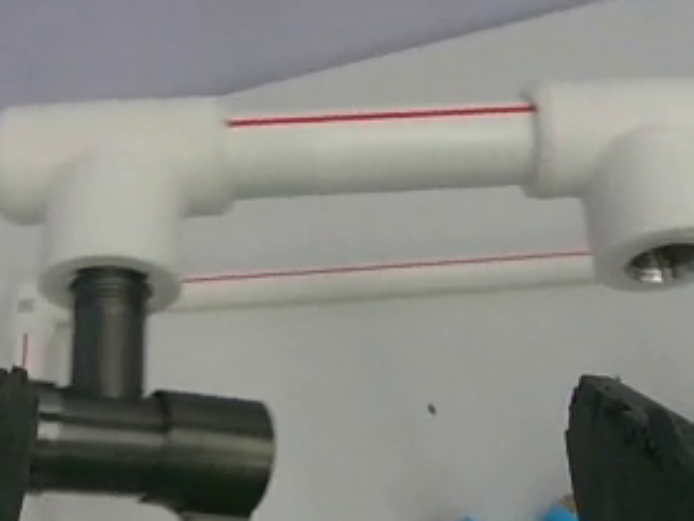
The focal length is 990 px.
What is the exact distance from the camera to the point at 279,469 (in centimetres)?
62.3

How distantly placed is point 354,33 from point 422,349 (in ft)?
0.929

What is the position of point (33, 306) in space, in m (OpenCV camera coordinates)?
(-0.216, 0.032, 0.672)

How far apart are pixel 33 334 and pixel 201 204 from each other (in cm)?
44.1

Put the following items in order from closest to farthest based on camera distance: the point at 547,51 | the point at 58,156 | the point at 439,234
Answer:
the point at 58,156
the point at 439,234
the point at 547,51

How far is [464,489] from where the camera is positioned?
0.618 m

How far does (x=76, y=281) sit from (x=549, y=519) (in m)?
0.417

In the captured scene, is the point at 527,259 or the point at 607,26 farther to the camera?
the point at 607,26

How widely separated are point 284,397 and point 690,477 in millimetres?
558

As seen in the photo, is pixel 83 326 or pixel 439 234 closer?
pixel 83 326

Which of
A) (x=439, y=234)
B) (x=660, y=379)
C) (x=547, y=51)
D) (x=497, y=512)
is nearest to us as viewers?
(x=497, y=512)

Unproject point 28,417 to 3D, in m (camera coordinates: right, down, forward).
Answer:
(-0.049, 0.024, 0.150)

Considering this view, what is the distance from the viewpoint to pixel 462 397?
25.70 inches

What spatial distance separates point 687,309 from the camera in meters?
0.691

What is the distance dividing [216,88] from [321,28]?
9.9 cm

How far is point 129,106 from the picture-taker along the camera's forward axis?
269 millimetres

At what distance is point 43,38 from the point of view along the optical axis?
2.302 feet

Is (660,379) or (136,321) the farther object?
(660,379)

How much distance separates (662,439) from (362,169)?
16.6 centimetres

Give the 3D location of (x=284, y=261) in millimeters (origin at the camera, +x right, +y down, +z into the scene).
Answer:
(-46, 1, 710)

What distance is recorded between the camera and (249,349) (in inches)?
26.42

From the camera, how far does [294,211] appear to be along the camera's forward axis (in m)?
0.733

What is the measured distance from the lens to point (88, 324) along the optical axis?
0.801 ft
